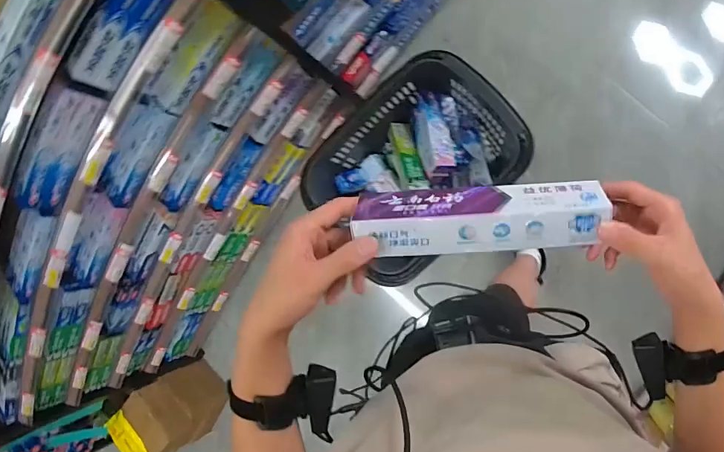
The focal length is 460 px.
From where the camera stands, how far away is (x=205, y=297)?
1483 millimetres

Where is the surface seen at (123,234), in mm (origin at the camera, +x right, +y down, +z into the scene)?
(-557, 31, 948)

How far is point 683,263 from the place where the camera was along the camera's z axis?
318mm

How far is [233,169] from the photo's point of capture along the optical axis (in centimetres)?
119.9

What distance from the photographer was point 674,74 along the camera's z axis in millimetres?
2967

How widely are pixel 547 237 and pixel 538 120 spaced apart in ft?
3.84

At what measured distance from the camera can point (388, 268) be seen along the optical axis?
1.04 m

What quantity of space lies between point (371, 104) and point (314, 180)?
237 mm

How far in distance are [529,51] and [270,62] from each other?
881mm

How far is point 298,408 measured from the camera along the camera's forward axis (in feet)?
1.40

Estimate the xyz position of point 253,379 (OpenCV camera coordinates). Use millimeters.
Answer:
(-108, 140, 404)

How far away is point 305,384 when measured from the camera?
42.7cm

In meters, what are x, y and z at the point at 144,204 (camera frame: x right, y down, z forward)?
(-0.481, -0.033, 0.919)

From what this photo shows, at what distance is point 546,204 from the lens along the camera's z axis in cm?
34.9

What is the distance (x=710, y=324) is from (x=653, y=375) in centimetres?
8.3

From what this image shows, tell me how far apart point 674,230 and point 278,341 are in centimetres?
37.0

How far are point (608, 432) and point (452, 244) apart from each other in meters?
0.23

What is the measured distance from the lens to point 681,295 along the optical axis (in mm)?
323
